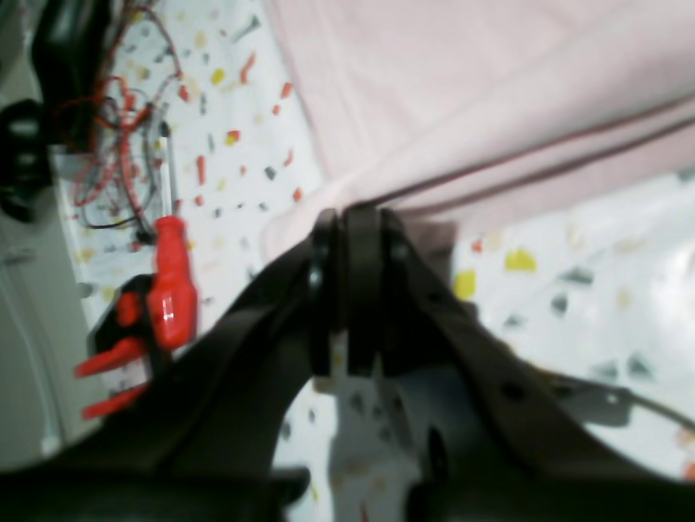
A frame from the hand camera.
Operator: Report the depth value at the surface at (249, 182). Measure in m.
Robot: 0.245 m
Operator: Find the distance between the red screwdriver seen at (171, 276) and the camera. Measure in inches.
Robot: 10.0 in
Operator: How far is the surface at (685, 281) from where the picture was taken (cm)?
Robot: 13.2 cm
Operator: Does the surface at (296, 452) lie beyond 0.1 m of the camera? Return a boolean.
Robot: true
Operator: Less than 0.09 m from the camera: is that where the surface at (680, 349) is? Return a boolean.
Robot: false
